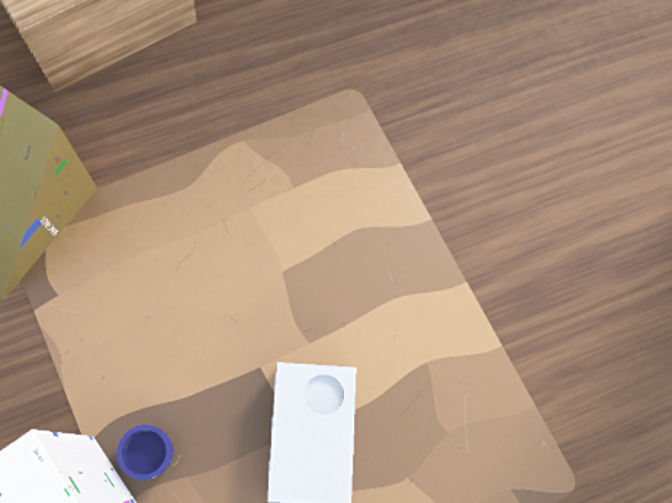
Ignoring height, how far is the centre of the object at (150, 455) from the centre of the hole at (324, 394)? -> 4.3 in
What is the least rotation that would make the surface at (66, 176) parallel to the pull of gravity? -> 0 degrees
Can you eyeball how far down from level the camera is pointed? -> 70 degrees
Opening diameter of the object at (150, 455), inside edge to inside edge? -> 1.0 in
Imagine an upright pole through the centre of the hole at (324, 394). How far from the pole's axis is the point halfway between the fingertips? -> 2.6 in
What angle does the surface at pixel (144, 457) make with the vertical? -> 90 degrees
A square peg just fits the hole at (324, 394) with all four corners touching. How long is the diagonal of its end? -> 0.9 in
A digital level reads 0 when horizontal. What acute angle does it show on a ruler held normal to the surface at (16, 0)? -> 90 degrees
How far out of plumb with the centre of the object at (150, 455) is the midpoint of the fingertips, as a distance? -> 3.5 in
